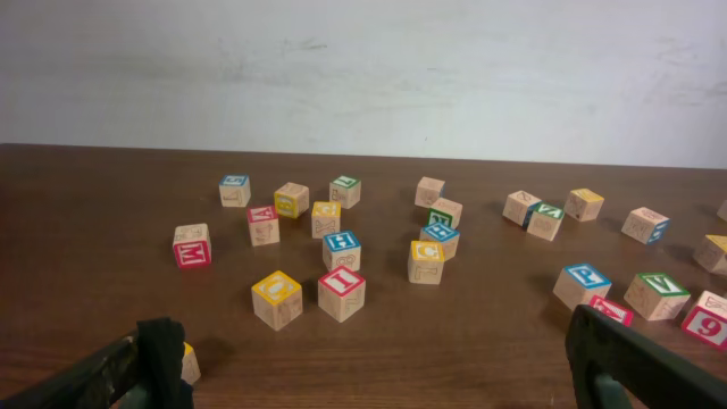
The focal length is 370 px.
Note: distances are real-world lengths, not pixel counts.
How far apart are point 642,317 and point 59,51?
80.4 centimetres

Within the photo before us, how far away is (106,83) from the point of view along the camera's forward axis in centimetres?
56.1

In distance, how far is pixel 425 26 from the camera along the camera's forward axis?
53.4 centimetres

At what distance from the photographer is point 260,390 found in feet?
0.85

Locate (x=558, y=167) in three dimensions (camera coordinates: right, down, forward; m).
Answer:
(0.335, -0.065, 0.633)

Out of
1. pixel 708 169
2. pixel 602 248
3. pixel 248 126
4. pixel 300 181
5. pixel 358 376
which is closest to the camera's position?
pixel 358 376

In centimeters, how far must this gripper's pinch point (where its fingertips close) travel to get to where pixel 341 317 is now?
22.8

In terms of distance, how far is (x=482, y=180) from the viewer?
1.890ft

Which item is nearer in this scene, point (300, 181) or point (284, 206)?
point (284, 206)

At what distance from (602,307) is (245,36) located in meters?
0.55

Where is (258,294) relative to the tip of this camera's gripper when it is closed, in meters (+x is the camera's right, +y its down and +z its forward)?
(-0.085, 0.039, 0.205)

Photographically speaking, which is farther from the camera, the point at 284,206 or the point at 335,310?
the point at 284,206

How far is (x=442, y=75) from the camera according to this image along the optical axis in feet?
1.87

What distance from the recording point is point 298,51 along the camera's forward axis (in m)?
0.55

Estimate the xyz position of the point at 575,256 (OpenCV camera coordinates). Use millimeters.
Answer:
(241, 58, 418)

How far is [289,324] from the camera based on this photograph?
31.2 cm

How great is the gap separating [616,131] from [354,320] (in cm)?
58.5

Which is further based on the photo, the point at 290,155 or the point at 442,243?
the point at 290,155

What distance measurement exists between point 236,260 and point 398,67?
373mm

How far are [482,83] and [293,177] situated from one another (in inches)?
12.95

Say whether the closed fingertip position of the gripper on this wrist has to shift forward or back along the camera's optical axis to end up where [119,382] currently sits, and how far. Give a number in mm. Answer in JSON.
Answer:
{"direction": "back", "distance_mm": 27}

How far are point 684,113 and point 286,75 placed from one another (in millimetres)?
661

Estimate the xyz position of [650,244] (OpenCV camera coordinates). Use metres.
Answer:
(0.349, 0.048, 0.445)

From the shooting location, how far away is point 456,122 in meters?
0.61

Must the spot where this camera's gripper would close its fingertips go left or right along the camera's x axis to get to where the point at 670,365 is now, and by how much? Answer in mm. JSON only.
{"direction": "right", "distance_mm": 53}

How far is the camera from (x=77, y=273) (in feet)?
1.15

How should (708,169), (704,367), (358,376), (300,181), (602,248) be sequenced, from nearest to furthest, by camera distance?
(358,376) < (704,367) < (602,248) < (300,181) < (708,169)
